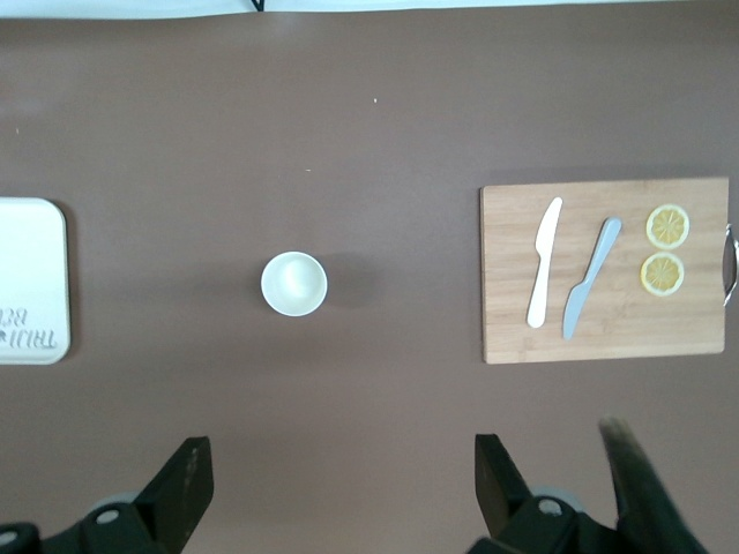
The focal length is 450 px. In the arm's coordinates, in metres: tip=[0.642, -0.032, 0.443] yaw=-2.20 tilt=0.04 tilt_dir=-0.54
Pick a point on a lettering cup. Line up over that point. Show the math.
Lettering cup: pixel (293, 277)
Where the gripper would land: (362, 299)
Offset right in the image ~ -0.092 m
Offset up in the image ~ 0.032 m
Image right, in the arm's axes = (cos(yaw), sin(yaw)) = (cos(-2.20), sin(-2.20)) = (-0.589, -0.808)
Image up, in the arm's axes = (-sin(yaw), cos(yaw)) = (0.808, -0.589)
Move = offset right * image right + offset up * image up = -0.092 * (-0.589, -0.808) + 0.032 * (0.808, -0.589) = (0.080, 0.055) m
New position = tip + move = (0.642, -0.032) + (0.080, 0.055) = (0.722, 0.023) m
Distance to move = sqrt(0.080**2 + 0.055**2) = 0.097 m
Lined up already (within 0.02 m)? 0.097 >= 0.02, so no
